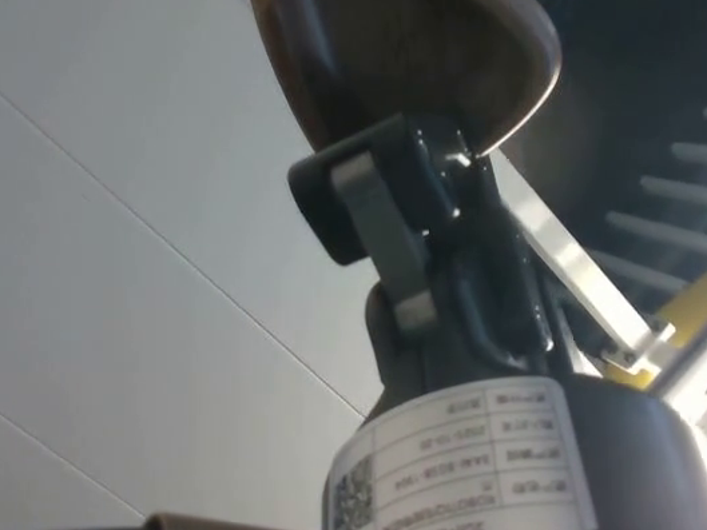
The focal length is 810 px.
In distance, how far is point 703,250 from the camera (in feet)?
13.07

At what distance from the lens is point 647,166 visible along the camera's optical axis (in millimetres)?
3981

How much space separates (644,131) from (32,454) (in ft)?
10.72

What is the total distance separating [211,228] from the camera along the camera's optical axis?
55.78 inches

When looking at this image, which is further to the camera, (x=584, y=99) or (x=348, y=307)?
(x=584, y=99)

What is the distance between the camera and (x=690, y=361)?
2373 mm

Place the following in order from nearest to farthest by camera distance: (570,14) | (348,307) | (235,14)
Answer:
(235,14) < (348,307) < (570,14)

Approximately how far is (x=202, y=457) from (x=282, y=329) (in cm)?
29.6

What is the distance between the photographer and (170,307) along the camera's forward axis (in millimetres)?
1454

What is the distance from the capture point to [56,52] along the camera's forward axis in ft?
4.13

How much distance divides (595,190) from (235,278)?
112.48 inches

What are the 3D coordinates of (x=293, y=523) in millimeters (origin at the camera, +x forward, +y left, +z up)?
(1646, 121, -522)

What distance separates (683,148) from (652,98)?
1.333 ft

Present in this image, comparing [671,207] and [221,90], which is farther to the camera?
[671,207]

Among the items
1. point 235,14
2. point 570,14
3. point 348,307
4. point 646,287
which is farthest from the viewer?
point 646,287

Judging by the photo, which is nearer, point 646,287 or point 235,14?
point 235,14

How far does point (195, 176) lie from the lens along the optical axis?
137.5 centimetres

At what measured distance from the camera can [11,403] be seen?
4.733ft

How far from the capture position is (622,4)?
12.012ft

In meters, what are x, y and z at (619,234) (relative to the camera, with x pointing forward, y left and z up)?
(4.075, -1.320, 0.153)

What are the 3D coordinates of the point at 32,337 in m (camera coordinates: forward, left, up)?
(1.416, 0.558, -0.126)

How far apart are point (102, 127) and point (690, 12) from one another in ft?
10.68

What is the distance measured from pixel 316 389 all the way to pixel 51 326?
498 millimetres
